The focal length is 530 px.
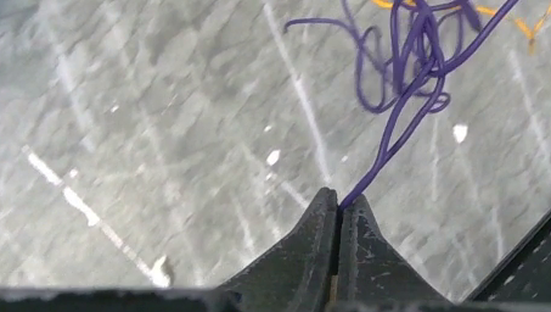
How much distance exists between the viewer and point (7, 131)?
0.903 feet

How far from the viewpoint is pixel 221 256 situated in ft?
0.924

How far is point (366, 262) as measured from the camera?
0.091m

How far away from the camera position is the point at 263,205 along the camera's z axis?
0.927ft

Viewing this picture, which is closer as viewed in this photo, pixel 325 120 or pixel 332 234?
pixel 332 234

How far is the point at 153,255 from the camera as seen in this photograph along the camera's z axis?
28.0cm

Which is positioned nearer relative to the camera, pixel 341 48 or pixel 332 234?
pixel 332 234

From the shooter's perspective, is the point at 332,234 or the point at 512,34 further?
the point at 512,34

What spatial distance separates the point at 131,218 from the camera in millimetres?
279

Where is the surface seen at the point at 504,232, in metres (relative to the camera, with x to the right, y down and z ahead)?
(0.133, 0.045, 0.290)

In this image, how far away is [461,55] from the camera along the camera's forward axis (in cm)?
28.6

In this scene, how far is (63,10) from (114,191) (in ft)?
0.304

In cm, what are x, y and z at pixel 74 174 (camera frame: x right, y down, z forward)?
(-9.6, 0.9, 27.7)

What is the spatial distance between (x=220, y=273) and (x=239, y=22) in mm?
131

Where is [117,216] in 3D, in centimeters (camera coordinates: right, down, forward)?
(-7.7, 3.0, 27.9)

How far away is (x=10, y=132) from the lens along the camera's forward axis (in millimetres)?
275

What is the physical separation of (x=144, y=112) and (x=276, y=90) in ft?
0.221

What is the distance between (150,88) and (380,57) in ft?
0.399

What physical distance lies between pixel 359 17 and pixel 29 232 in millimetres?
198

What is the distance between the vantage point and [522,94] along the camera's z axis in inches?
11.44

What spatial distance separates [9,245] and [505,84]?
0.273 meters
